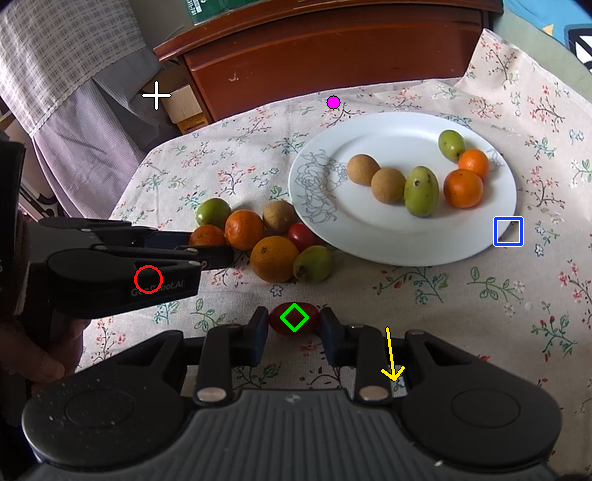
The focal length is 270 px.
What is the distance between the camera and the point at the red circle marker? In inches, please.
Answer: 4.5 in
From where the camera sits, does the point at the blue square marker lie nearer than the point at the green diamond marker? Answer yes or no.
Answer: No
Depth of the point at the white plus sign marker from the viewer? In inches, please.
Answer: 19.2 in
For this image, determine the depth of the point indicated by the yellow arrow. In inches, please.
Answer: 5.0 in
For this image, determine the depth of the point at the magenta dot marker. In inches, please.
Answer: 13.0 in
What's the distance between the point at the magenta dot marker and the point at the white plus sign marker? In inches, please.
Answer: 16.3 in
